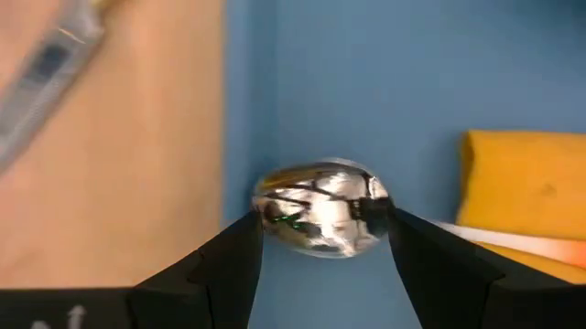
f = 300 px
(1) To aim at the spoon, where should the TCP go, across and up or down, in centimeters? Return JSON. Positive means right and down.
Solution: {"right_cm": 0.0, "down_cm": -0.2}
